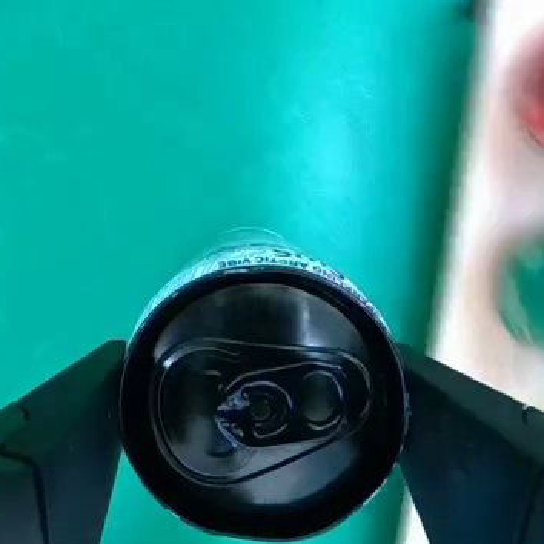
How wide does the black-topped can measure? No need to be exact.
0.05 m
